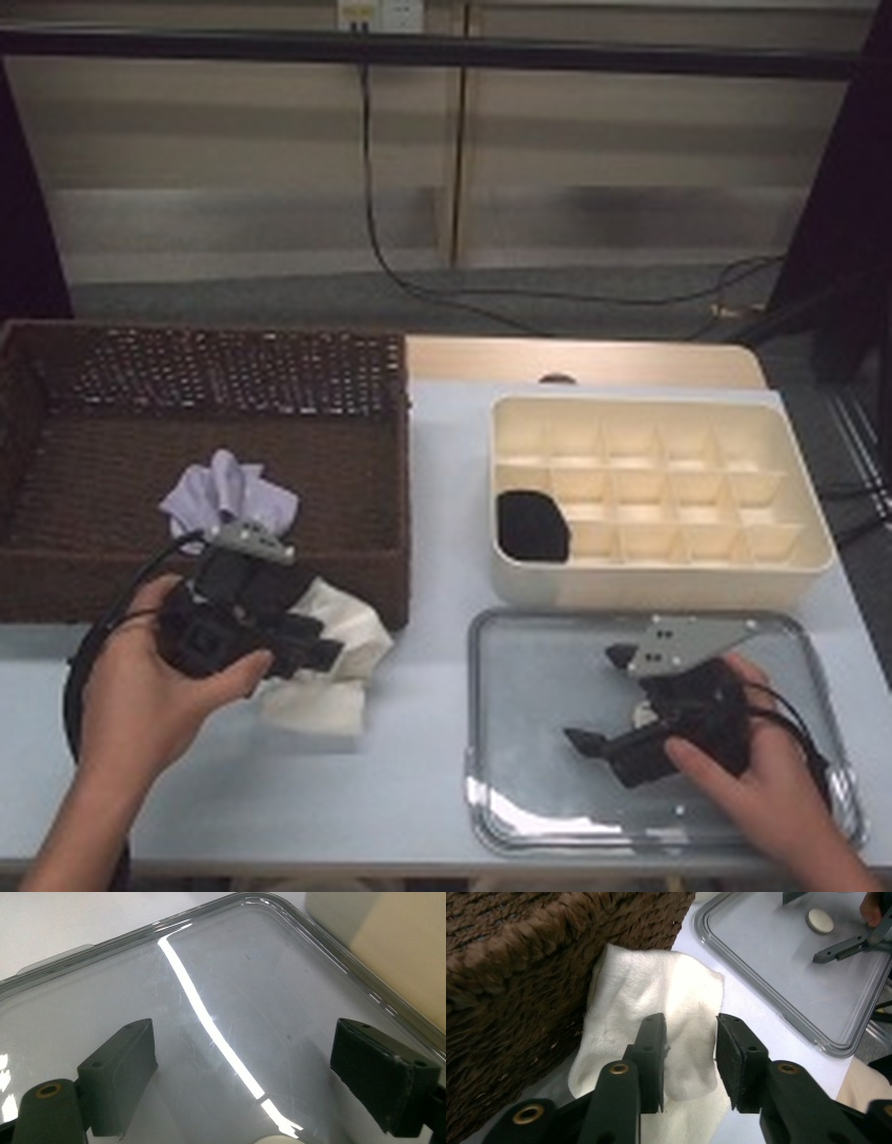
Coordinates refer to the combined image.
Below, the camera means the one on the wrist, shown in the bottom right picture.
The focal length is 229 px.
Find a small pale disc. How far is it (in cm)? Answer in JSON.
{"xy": [821, 921], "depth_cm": 27.3}
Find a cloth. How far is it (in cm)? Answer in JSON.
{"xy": [656, 991], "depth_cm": 9.4}
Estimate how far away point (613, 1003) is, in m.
0.089
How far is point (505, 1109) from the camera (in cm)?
13.1
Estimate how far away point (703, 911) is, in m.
0.231
